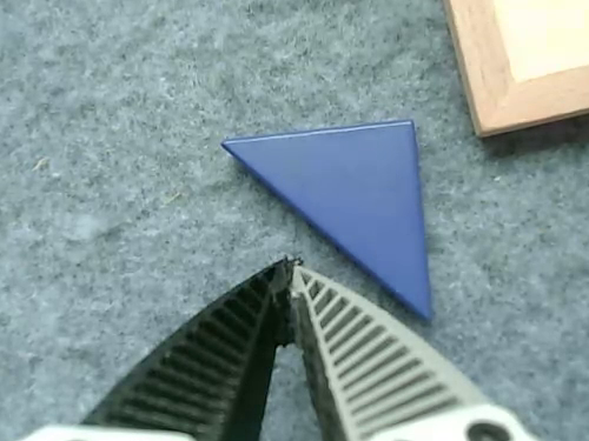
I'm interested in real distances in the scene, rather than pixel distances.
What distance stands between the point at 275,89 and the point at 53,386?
0.098 metres

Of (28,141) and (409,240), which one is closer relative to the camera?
(409,240)

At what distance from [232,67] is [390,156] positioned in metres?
0.049

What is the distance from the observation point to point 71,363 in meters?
0.146

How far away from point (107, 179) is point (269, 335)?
0.217ft

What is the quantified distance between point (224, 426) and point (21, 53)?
4.86 inches

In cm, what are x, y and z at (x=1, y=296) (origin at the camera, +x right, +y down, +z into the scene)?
(-8.0, 2.1, 15.2)

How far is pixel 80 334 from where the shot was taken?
14.6cm

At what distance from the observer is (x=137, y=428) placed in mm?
82

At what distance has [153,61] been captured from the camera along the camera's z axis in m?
0.143

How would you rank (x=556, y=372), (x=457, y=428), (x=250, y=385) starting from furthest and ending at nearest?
(x=556, y=372), (x=250, y=385), (x=457, y=428)

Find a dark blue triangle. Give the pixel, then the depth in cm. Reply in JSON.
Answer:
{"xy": [357, 192], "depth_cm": 12.2}

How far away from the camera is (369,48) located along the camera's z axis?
0.430 ft

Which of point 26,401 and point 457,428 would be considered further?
point 26,401

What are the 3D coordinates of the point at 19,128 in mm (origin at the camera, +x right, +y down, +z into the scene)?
(-76, -26, 152)

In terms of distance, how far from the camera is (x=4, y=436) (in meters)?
0.151

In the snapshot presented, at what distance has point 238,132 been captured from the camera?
138 mm

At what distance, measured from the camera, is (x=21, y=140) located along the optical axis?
0.151 m
